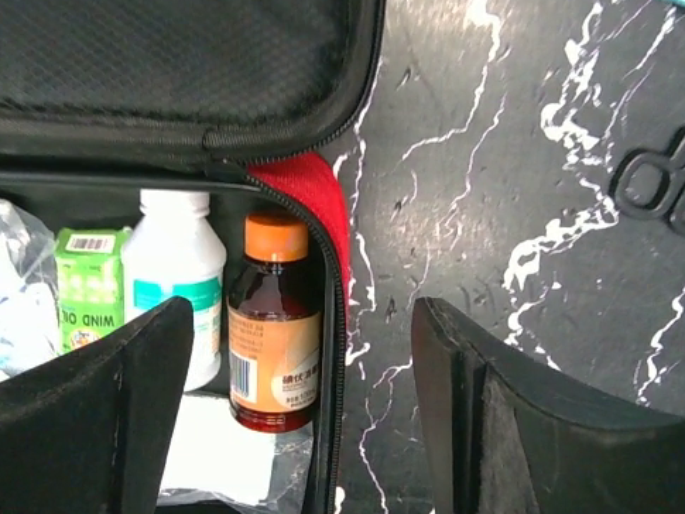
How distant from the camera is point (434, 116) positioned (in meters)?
0.26

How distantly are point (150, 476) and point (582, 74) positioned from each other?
0.794 feet

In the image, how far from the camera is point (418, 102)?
258 mm

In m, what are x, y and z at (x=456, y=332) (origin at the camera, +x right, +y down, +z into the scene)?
(0.023, 0.015, 0.111)

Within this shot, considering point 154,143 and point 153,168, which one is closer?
point 154,143

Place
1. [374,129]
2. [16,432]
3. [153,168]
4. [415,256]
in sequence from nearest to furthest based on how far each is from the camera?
1. [16,432]
2. [153,168]
3. [374,129]
4. [415,256]

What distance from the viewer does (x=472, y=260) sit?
28.7 cm

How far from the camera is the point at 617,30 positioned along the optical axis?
247 millimetres

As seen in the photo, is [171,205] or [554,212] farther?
[554,212]

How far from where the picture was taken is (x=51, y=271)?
0.26 metres

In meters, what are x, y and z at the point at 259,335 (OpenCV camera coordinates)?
(-0.037, 0.034, 0.244)

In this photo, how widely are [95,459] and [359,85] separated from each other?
128mm

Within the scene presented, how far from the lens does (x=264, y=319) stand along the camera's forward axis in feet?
0.80

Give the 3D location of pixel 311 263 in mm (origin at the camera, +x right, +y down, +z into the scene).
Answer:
(-14, 3, 247)

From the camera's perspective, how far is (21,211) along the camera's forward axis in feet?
0.80

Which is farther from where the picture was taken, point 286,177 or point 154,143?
point 286,177

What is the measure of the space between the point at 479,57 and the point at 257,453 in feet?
0.76

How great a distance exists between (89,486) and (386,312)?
0.22 m

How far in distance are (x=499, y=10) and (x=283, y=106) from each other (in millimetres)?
131

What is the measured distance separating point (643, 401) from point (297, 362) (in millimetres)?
207

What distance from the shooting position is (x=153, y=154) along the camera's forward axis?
16.8 centimetres

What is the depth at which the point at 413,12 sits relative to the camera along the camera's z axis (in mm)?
243

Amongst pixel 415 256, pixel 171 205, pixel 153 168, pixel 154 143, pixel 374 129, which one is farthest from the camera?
pixel 415 256
